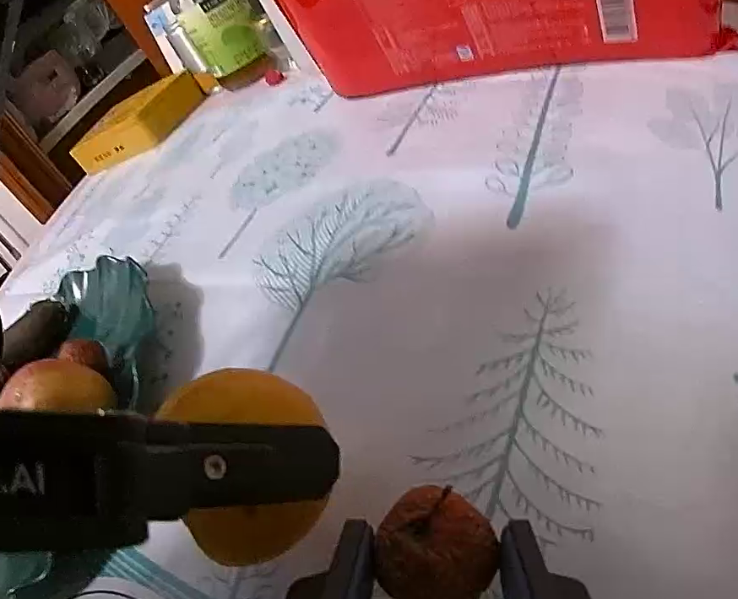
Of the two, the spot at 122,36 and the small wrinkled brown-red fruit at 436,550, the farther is the spot at 122,36.
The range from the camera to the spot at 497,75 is 0.318 m.
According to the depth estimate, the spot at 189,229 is 0.347 m from the camera.
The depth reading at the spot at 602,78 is 0.274 m.
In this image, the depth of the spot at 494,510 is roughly 0.141 m.
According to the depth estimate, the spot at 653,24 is 0.250 m from the camera.
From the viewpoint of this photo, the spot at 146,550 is 0.187 m away.
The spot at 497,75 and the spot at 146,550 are 0.338 m apart.
